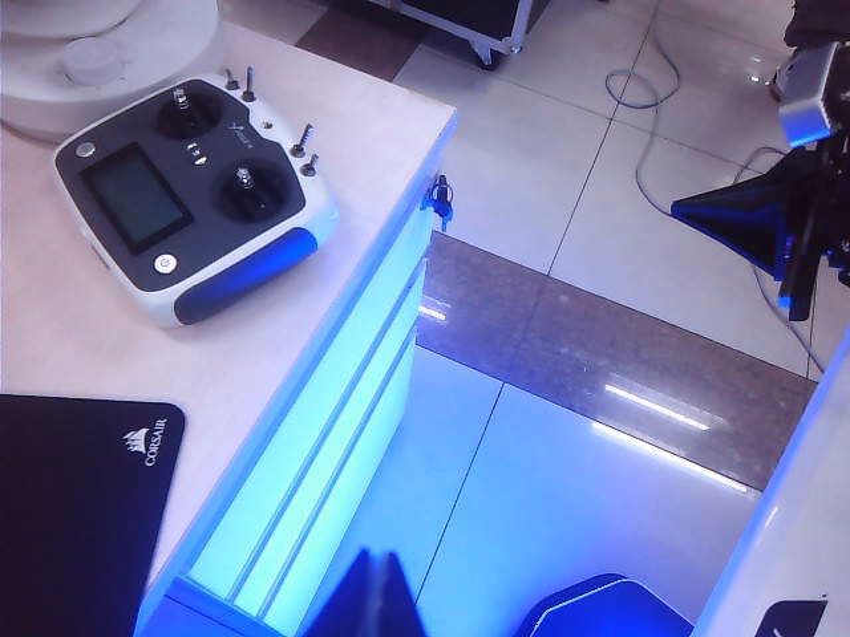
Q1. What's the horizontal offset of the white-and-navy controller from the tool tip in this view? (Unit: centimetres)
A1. left by 15.6

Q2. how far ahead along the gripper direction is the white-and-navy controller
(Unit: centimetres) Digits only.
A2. 32.8

